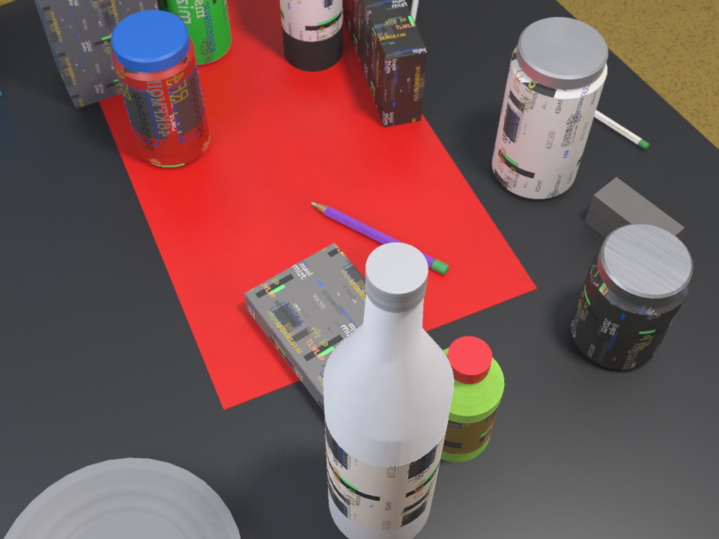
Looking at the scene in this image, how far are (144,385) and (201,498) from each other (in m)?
0.116

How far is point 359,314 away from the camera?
76.6 cm

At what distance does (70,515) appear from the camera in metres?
0.687

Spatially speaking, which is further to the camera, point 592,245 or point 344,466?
point 592,245

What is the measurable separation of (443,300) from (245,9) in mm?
411

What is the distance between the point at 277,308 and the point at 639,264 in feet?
0.924

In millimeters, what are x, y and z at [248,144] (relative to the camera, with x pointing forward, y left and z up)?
(901, 105, 118)

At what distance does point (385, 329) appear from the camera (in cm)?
47.9

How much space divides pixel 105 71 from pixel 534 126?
409 millimetres

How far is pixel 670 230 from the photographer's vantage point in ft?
2.631

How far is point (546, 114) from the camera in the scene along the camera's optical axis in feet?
2.537

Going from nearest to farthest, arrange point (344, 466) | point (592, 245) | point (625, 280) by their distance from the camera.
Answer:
point (344, 466) → point (625, 280) → point (592, 245)

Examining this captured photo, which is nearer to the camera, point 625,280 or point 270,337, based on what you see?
point 625,280

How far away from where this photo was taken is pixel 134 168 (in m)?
0.884

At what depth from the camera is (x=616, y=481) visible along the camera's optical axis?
716 millimetres

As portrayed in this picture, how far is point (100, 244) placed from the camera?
2.740 ft

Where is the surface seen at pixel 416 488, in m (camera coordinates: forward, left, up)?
(0.604, -0.036, -0.139)
